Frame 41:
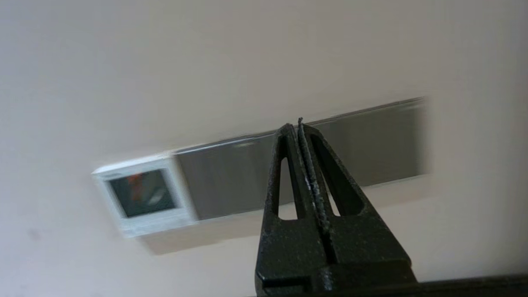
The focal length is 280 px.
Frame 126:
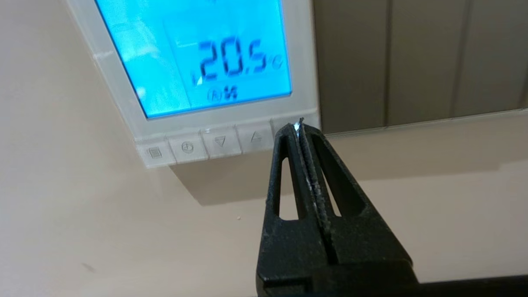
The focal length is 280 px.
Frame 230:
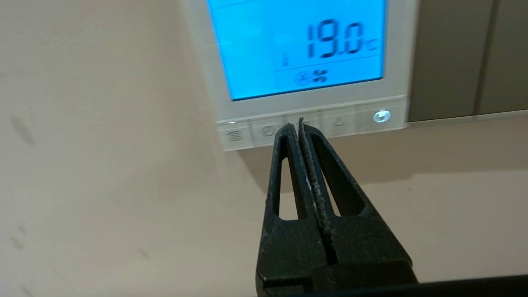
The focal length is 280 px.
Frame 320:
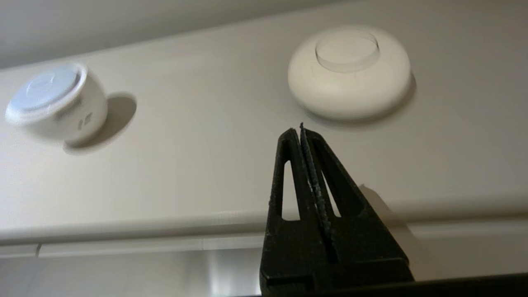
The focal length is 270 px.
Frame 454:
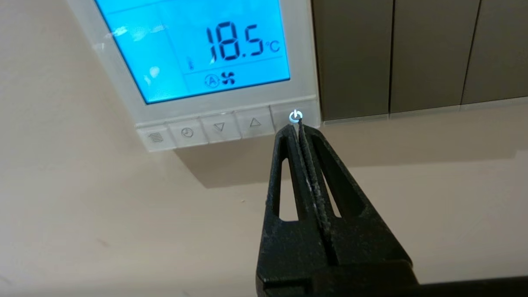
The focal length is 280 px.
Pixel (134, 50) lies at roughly 0.105 metres from the camera.
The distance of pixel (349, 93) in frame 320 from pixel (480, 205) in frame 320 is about 0.127 metres.
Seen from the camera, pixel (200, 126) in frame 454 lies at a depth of 0.123 metres.
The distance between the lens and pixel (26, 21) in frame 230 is 0.122 metres.
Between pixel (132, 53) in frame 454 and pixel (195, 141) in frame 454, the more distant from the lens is pixel (195, 141) in frame 454.
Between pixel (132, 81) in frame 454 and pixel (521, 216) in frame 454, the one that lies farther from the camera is pixel (521, 216) in frame 454.
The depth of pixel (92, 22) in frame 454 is 0.099 metres.
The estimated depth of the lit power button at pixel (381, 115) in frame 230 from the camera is 0.119 metres.
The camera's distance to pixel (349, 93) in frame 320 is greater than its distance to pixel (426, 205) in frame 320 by 0.033 metres.
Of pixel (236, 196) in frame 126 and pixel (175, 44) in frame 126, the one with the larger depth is pixel (236, 196) in frame 126.
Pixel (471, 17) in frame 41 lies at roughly 0.238 metres from the camera.
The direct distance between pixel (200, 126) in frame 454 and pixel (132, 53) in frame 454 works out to 0.039 metres.
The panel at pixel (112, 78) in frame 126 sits 0.108 metres from the camera.
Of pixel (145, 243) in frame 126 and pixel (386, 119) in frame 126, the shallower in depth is pixel (386, 119) in frame 126.
